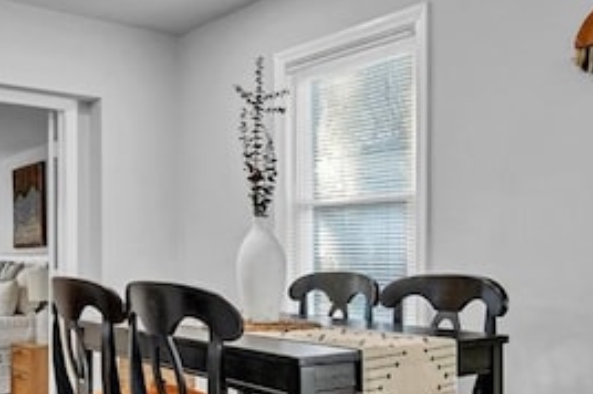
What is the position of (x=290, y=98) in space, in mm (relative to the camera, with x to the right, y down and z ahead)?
(-38, -502, 3906)

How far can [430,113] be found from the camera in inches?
125

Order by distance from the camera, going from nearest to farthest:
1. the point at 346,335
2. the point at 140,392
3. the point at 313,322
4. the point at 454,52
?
1. the point at 140,392
2. the point at 346,335
3. the point at 313,322
4. the point at 454,52

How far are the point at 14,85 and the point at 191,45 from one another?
1.14m

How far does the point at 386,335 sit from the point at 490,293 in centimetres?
37

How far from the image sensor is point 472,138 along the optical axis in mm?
3009

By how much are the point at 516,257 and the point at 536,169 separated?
335 millimetres

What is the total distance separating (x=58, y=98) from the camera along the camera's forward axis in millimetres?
4323

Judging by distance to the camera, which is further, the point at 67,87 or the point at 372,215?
the point at 67,87

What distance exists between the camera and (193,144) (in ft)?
14.9

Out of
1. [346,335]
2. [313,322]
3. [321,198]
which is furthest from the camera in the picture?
[321,198]

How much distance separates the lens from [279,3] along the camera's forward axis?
13.1 feet

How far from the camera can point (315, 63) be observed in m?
3.78

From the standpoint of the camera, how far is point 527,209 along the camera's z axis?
2.80 metres

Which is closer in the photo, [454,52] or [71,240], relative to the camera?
[454,52]

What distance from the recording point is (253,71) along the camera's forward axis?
4.16 metres

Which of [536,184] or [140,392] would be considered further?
[536,184]

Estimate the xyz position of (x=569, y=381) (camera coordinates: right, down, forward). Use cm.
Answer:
(97, 66, 262)

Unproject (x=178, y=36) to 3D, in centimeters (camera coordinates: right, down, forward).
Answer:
(-76, -101, 474)

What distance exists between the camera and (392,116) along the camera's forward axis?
135 inches

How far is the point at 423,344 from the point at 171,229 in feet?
9.79

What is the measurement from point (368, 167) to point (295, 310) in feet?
2.68

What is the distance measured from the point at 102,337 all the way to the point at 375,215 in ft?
5.81
